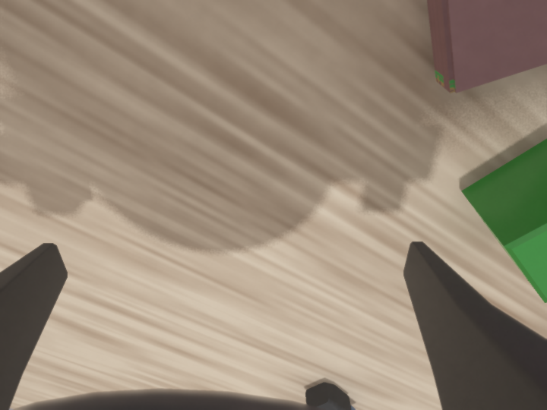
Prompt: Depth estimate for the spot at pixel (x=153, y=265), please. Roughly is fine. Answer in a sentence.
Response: The z-distance from the camera to the spot at pixel (x=153, y=265) is 14 cm.

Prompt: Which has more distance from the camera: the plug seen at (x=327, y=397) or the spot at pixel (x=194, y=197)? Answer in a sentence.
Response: Looking at the spot at pixel (x=194, y=197) and the plug seen at (x=327, y=397), the one further back is the plug seen at (x=327, y=397).

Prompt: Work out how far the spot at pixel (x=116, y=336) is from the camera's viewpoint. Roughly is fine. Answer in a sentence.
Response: The photo places the spot at pixel (x=116, y=336) at a depth of 16 cm.

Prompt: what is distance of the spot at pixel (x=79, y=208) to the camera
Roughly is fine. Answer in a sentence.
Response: From where the picture was taken, the spot at pixel (x=79, y=208) is about 13 cm away.

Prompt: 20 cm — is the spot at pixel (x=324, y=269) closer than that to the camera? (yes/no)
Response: Yes.

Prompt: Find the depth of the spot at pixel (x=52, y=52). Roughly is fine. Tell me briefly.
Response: The spot at pixel (x=52, y=52) sits 10 cm from the camera.

